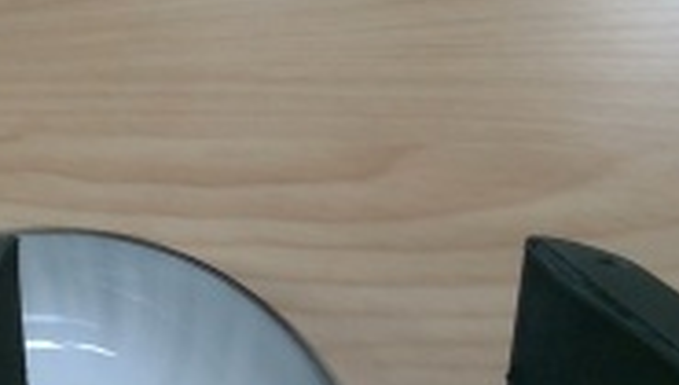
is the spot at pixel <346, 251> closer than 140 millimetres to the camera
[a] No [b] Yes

a

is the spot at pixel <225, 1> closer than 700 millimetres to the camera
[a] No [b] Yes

b

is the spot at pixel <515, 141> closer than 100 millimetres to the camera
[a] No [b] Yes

a

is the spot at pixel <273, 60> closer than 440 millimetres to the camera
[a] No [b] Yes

b

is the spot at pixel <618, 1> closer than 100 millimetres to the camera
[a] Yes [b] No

b

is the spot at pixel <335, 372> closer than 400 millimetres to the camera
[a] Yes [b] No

a

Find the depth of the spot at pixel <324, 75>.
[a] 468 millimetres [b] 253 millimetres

b

